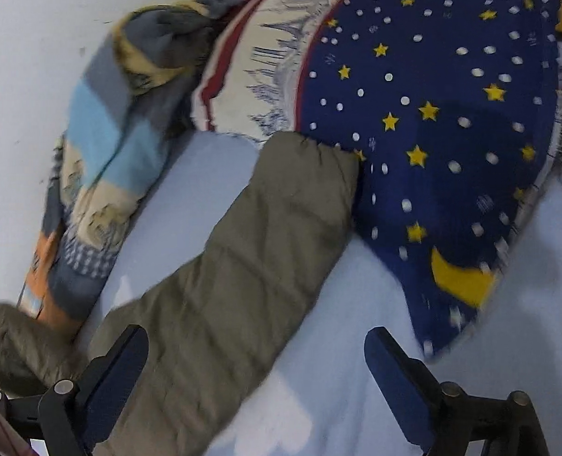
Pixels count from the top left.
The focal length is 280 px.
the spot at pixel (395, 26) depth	17.9 centimetres.
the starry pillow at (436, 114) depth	16.1 centimetres.
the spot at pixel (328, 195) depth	23.6 centimetres.
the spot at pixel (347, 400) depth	18.0 centimetres.
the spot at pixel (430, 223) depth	17.8 centimetres.
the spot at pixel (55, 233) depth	50.1 centimetres.
